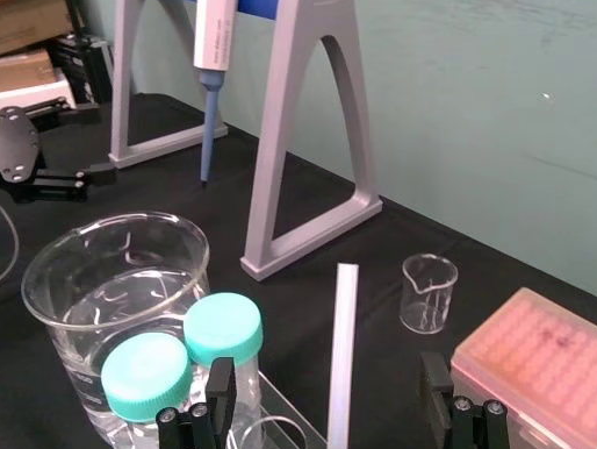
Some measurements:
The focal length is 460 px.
more distant: the stirring rod at (340, 356) or the pink tip box at (556, 366) = pink tip box
point (459, 175) rearward offset from point (167, 428) (cm) = 59.2
farther target (point (382, 286), point (15, 102)) = point (15, 102)
the stirring rod at (340, 356)–the pink tip box at (556, 366) distance (cm) = 17.5
true distance point (382, 286) to point (30, 363) (cm) = 27.8
